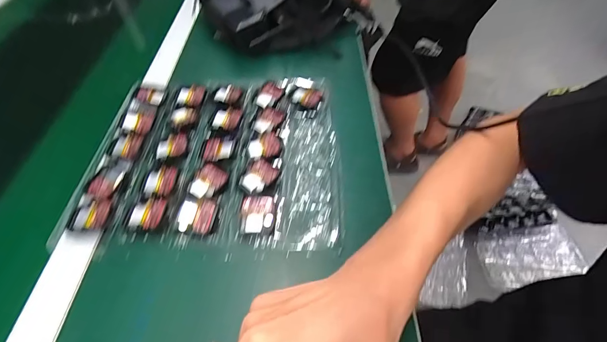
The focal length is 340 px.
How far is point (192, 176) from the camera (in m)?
0.39
